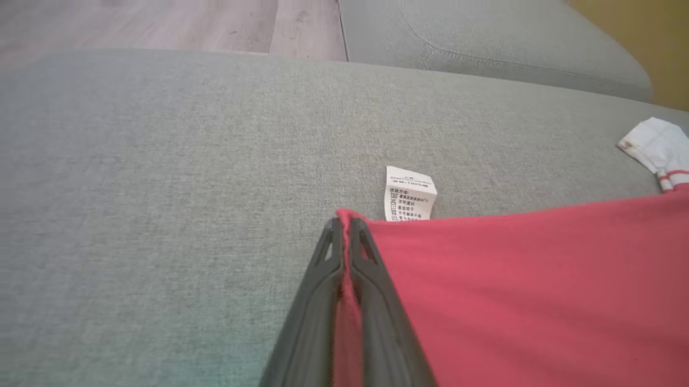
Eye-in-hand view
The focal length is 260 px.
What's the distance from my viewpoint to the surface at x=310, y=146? 0.164 m
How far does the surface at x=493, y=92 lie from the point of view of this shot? 0.246 m
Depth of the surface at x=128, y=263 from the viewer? 0.111 m
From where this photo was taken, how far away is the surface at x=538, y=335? 0.111 m
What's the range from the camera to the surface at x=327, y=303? 0.069 m
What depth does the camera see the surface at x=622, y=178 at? 0.186 m
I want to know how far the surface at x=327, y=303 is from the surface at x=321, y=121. 0.140 m
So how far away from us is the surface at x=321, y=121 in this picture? 0.180 m
